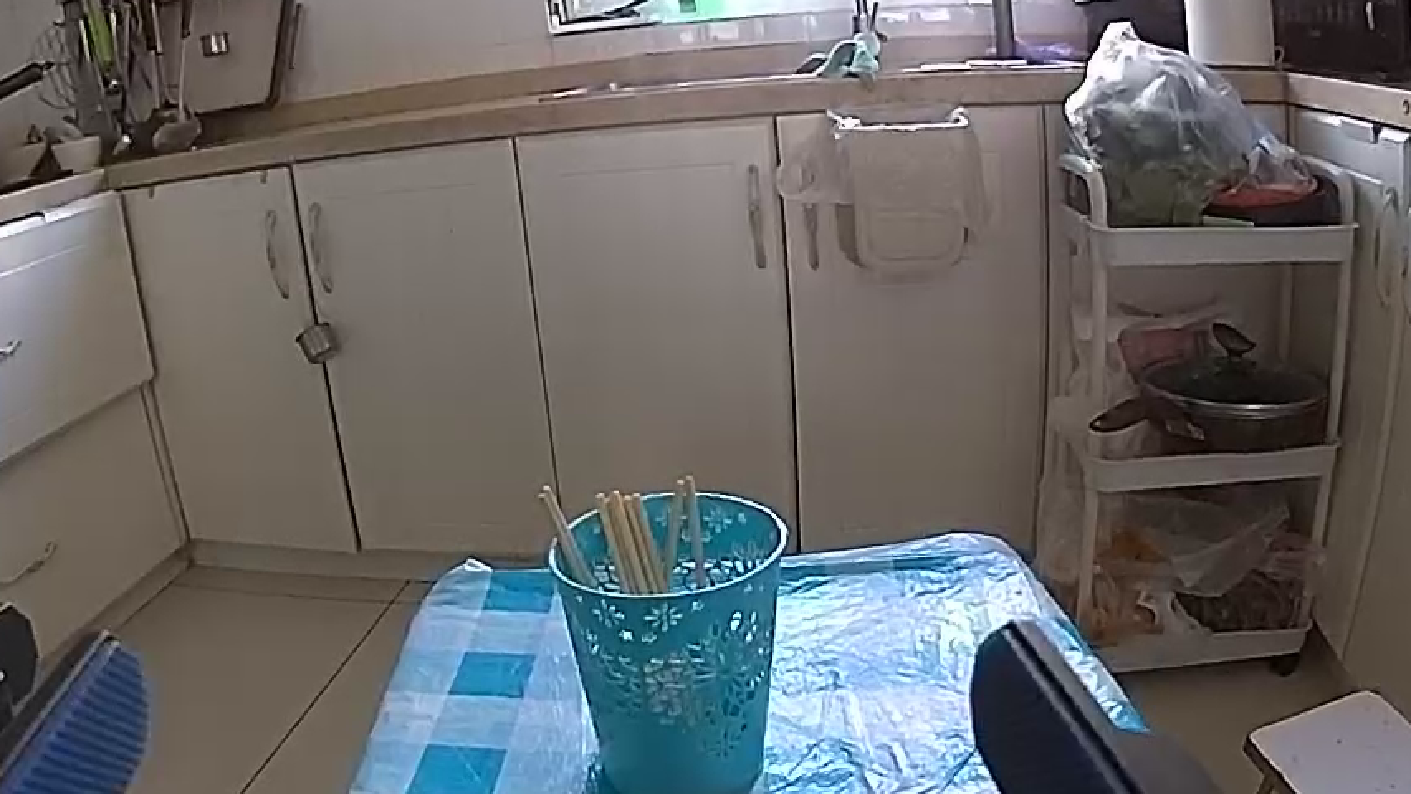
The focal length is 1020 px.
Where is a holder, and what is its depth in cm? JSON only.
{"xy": [677, 654], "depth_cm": 51.8}
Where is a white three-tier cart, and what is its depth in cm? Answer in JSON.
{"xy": [1210, 465], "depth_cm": 103.5}
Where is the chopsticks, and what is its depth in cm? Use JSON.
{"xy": [637, 538], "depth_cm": 60.7}
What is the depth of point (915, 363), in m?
1.355
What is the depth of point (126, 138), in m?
1.982
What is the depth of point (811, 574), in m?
0.795
